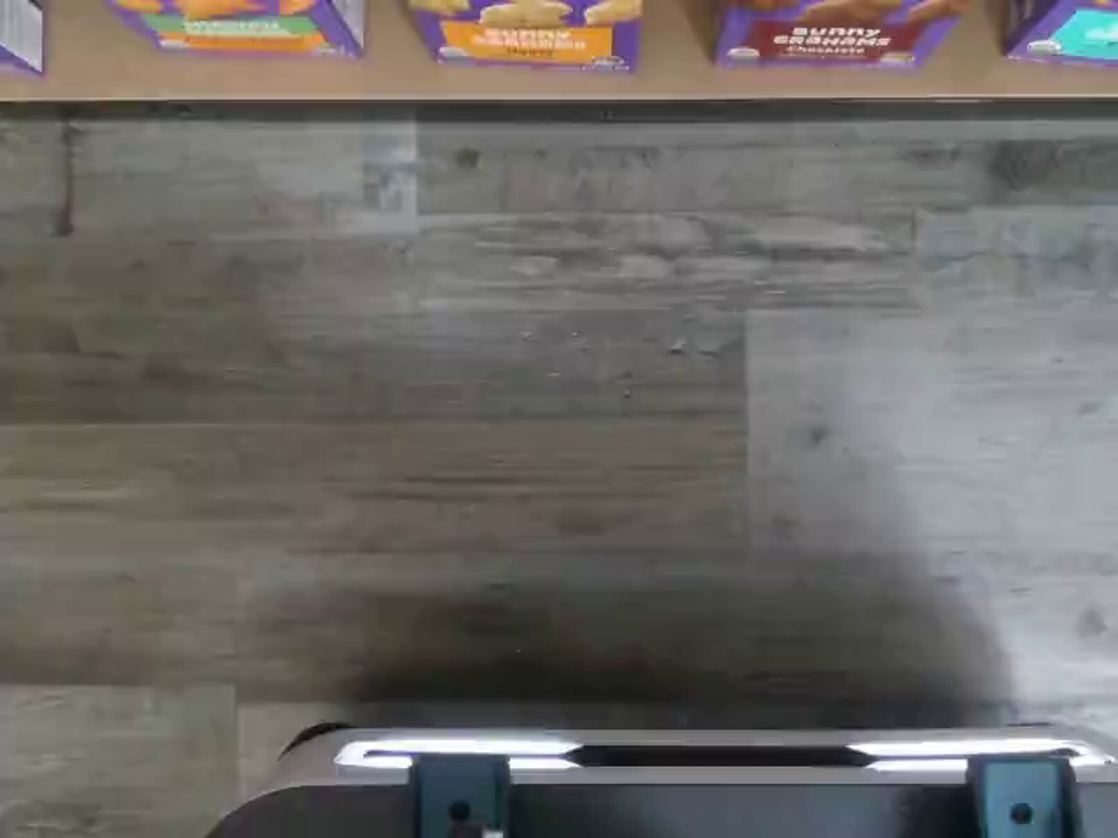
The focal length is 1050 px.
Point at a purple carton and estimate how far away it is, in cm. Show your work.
Pixel: (537, 34)
Opposite edges: (421, 35), (638, 35)
Apparent size = 638 - 421 = 217 px
True size ~ 13.8 cm
Distance from the camera = focal length * true size / apparent size = 1050 * 13.8 / 217 = 66.8 cm
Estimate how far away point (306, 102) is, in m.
0.795
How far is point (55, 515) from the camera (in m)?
0.800
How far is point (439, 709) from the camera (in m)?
0.794
